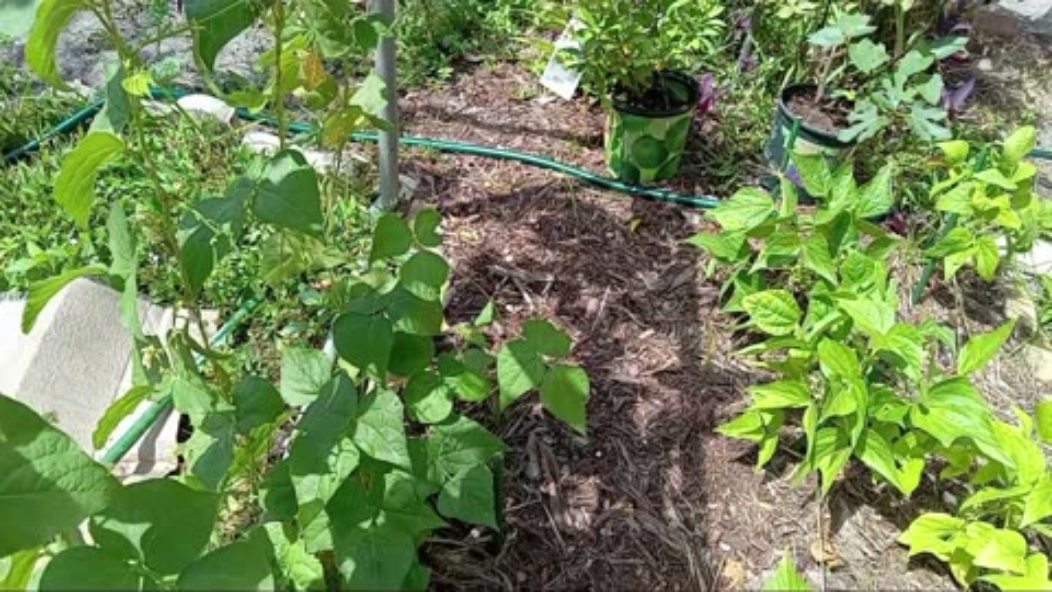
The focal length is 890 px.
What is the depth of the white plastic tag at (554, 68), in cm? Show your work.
Edge pixels: (577, 21), (548, 90)
Physical span ≈ 21.7 cm
Span in pixels = √((577 - 548)² + (90 - 21)²) = 75 px
Depth = focal length · physical span / span in pixels = 890 · 21.7 / 75 = 257.5 cm
